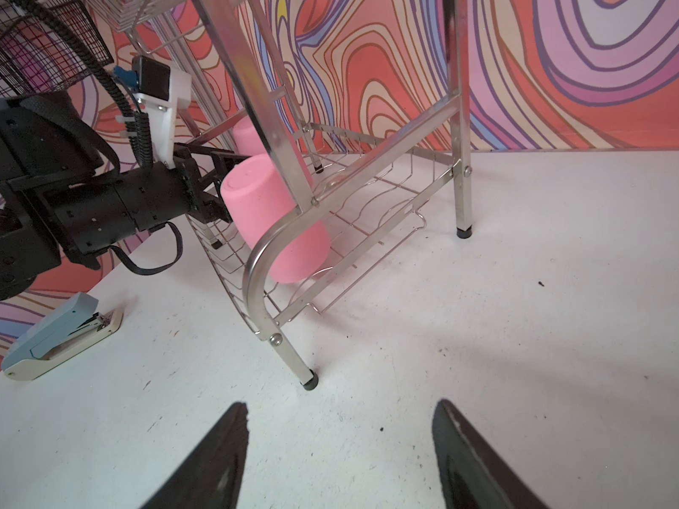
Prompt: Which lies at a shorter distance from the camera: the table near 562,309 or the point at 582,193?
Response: the table near 562,309

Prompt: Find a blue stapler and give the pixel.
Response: 63,335

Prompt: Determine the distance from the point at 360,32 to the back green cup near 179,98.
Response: back green cup not visible

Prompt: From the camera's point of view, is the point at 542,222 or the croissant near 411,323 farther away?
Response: can't see any croissant

